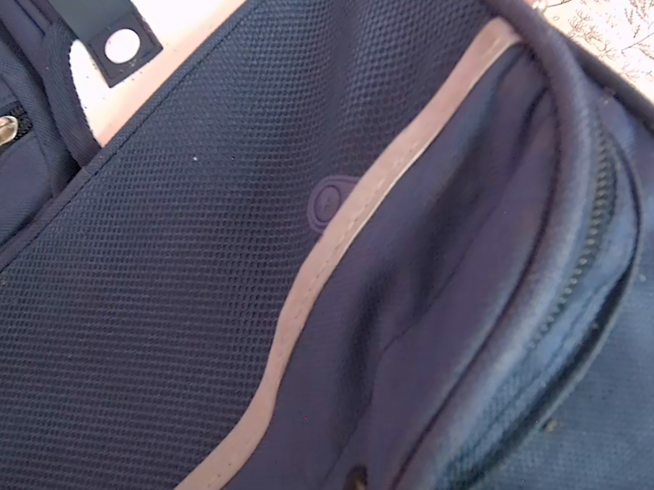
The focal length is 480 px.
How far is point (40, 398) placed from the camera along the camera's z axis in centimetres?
18.1

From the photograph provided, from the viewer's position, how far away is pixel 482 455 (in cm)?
8.1

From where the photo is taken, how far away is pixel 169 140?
186 mm

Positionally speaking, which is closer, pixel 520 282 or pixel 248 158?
pixel 520 282

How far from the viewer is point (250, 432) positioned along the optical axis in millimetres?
158

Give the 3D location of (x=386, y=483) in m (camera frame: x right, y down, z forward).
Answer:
(0.010, 0.035, 0.079)

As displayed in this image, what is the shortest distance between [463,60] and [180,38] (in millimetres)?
150

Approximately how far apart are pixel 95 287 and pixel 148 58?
0.094 m

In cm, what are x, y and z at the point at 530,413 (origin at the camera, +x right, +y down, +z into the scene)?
(3.6, 2.7, 8.2)

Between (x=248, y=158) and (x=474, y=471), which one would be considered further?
(x=248, y=158)

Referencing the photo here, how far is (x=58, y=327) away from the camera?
0.185 m

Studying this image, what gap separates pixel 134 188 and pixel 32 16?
0.096 metres

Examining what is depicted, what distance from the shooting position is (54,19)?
22.0 cm

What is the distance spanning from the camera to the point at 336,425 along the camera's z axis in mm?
129

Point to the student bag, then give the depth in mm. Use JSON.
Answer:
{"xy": [163, 285], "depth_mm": 175}

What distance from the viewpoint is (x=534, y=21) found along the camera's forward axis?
92 mm
